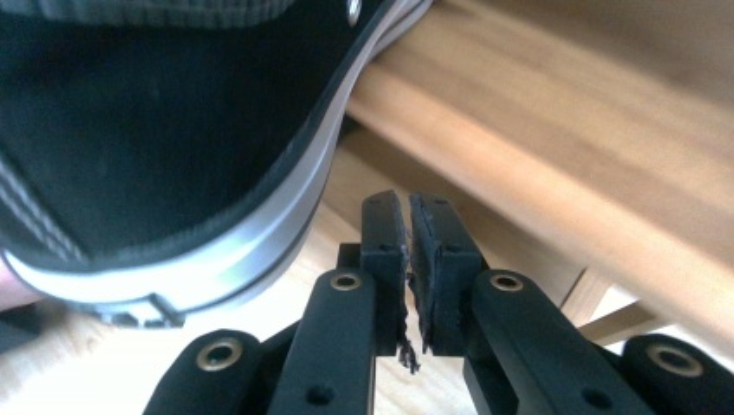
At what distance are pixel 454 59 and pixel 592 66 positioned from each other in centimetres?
5.7

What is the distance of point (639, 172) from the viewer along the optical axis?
125mm

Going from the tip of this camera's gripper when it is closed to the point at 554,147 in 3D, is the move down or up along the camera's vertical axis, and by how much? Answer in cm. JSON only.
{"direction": "up", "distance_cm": 2.7}

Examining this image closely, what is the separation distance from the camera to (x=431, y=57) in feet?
0.51

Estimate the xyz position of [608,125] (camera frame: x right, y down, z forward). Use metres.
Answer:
(0.089, -0.030, 0.137)

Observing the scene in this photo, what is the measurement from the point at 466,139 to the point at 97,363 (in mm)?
309

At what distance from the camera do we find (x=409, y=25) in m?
0.16

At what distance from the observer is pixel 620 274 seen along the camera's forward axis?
0.11 m

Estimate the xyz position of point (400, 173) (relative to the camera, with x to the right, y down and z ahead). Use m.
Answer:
(0.032, -0.031, 0.349)

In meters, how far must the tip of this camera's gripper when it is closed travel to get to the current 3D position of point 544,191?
0.05

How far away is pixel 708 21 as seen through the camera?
0.535 feet

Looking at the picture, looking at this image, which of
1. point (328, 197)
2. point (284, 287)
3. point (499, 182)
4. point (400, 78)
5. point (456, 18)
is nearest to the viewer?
point (499, 182)

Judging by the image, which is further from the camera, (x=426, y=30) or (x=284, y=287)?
(x=284, y=287)

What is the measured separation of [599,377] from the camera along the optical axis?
50mm

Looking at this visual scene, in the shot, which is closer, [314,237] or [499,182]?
[499,182]

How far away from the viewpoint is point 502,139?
0.439 feet

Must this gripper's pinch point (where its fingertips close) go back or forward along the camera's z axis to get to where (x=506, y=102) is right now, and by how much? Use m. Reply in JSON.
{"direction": "forward", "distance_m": 0.031}

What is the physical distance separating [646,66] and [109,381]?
0.37 meters

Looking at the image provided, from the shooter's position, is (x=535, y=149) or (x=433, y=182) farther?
(x=433, y=182)

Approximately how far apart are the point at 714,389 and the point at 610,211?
0.250 feet

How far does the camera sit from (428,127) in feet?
0.44

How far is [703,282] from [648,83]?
0.276 feet

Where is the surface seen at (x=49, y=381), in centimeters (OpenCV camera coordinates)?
(-23.0, 12.7, 27.2)

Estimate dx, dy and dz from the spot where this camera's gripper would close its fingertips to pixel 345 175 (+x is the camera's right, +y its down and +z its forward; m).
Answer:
(-0.028, -0.036, 0.237)

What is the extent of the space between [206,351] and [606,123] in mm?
148

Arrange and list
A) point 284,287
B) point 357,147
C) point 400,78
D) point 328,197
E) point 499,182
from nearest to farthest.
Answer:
point 499,182, point 400,78, point 284,287, point 328,197, point 357,147

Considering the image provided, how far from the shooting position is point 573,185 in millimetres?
123
